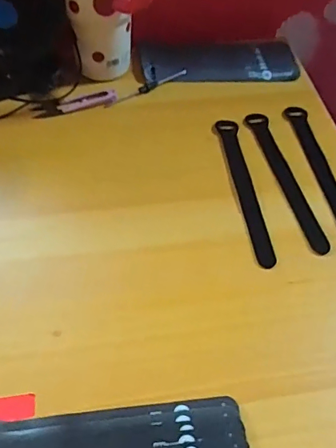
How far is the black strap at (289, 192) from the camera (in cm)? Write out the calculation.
Edges: (252, 114), (326, 254)
True size ≈ 16.8 cm
Size in the image = √((326 − 252)² + (254 − 114)²) = 158 px
Focal length ≈ 460 px
Depth = focal length × true size ÷ size in the image = 460 × 16.8 ÷ 158 = 48.9 cm
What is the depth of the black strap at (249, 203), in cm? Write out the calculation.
Edges: (224, 120), (271, 268)
True size ≈ 16.2 cm
Size in the image = √((271 − 224)² + (268 − 120)²) = 155 px
Depth = focal length × true size ÷ size in the image = 460 × 16.2 ÷ 155 = 48.1 cm
